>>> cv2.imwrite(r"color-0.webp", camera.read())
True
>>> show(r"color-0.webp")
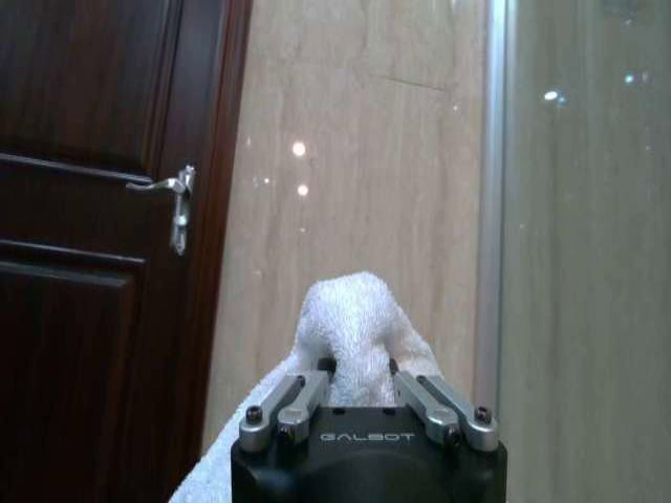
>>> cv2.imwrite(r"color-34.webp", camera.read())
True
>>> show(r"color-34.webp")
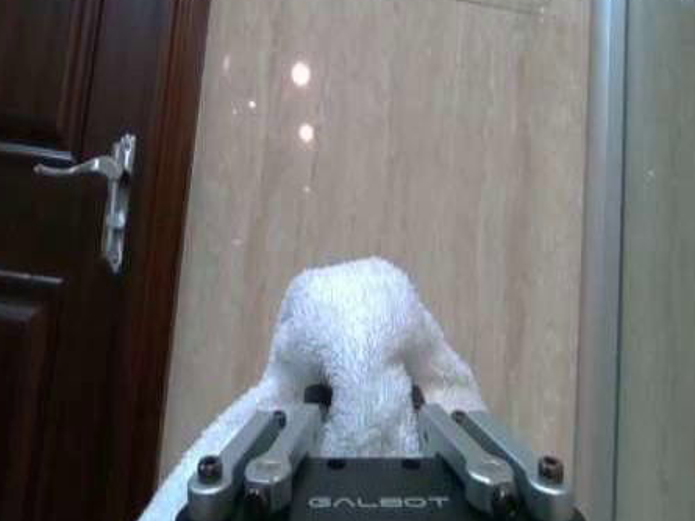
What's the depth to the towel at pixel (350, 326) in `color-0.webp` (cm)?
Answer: 18.6 cm from the camera.
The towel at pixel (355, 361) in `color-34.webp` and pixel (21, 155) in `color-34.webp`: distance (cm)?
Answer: My estimate is 72.4 cm.
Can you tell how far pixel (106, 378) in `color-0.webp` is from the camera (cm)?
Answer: Roughly 68.8 cm from the viewpoint.
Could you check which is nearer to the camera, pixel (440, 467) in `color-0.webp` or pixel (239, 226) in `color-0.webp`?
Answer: Pixel (440, 467) in `color-0.webp` is closer.
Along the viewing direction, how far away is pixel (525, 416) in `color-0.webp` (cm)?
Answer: Maybe 66.9 cm.
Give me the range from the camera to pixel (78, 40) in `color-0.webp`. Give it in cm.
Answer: The camera is 76.1 cm from pixel (78, 40) in `color-0.webp`.
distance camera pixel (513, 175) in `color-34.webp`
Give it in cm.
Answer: Roughly 66.6 cm.
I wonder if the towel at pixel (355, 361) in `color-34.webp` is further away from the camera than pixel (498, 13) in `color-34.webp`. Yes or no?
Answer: No.
